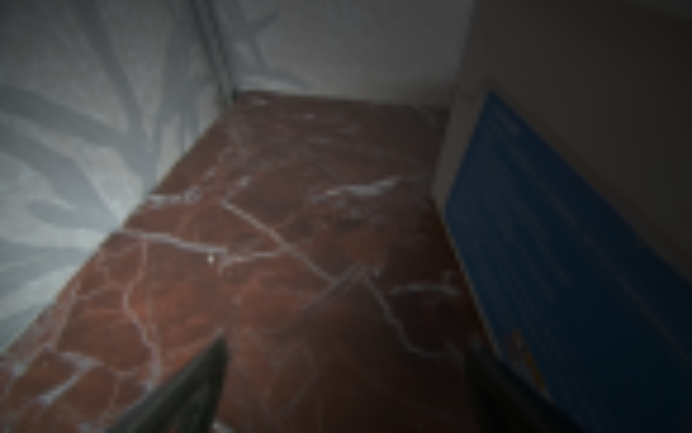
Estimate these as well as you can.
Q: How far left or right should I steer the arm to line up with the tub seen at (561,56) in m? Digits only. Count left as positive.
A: -0.086
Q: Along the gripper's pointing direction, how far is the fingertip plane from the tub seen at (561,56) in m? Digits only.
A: 0.048
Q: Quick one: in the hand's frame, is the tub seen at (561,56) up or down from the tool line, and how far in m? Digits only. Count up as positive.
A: +0.097
